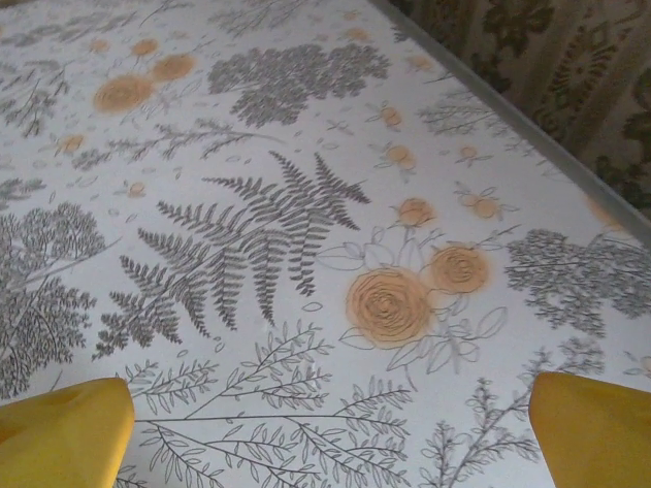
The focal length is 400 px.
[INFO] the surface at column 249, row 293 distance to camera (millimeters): 199
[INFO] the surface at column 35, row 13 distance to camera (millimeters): 346
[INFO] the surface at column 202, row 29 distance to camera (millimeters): 327
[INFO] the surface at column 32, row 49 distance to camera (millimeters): 318
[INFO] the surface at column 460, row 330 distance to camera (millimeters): 186
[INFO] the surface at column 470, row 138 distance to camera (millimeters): 252
